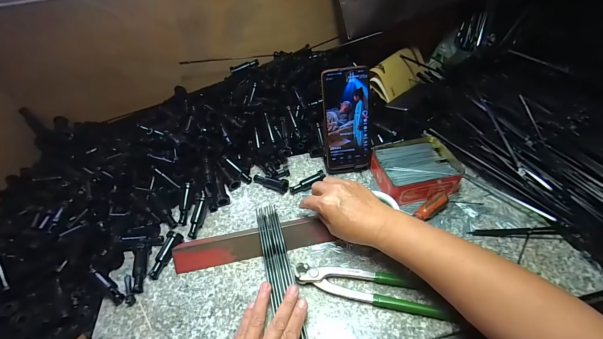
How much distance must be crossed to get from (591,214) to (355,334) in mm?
361

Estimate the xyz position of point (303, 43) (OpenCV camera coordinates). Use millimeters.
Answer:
(4, -297, 650)

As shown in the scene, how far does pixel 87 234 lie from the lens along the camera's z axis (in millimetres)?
431

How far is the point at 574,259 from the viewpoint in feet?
1.214

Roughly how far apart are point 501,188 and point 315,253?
1.085ft

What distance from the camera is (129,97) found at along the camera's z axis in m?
0.681

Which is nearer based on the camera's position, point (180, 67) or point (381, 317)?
point (381, 317)

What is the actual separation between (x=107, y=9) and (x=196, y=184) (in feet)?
1.327

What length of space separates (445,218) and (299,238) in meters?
0.228

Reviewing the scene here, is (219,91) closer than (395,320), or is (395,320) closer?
(395,320)

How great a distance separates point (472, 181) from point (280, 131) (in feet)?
1.189

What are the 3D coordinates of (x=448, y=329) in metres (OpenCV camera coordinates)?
(0.172, 0.186, 0.321)

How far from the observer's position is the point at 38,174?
0.579m

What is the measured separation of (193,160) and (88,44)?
1.217 ft

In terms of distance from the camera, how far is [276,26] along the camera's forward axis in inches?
24.52

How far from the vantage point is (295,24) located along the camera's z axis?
24.63 inches

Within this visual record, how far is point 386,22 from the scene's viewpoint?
0.568 metres

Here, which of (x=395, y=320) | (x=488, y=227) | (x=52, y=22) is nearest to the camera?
(x=395, y=320)

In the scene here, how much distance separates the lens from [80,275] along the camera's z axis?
1.327ft

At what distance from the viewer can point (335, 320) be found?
1.104ft

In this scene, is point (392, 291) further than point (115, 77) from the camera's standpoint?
No

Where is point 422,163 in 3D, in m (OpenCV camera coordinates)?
(0.208, -0.010, 0.475)

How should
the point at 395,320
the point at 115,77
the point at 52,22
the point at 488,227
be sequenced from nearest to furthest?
1. the point at 395,320
2. the point at 488,227
3. the point at 52,22
4. the point at 115,77
